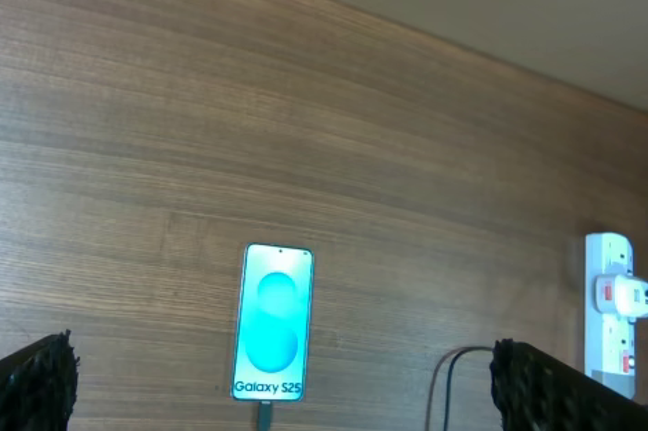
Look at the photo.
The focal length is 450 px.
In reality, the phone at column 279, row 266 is 7 centimetres wide.
